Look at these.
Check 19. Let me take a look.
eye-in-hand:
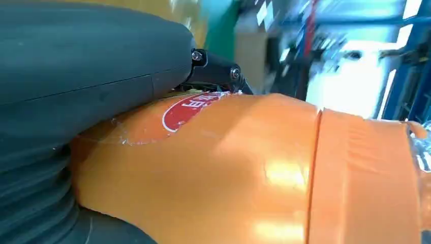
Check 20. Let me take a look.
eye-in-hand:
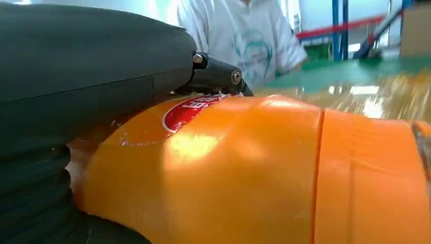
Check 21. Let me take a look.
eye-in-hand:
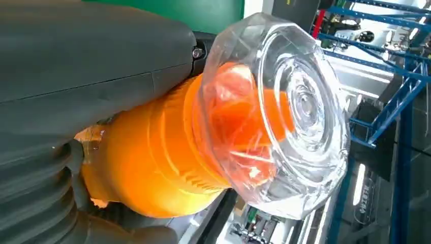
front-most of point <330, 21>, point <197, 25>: Point <197, 25>.
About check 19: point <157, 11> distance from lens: 40.6 centimetres.
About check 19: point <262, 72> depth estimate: 74.3 centimetres.
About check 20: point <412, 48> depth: 49.5 centimetres.
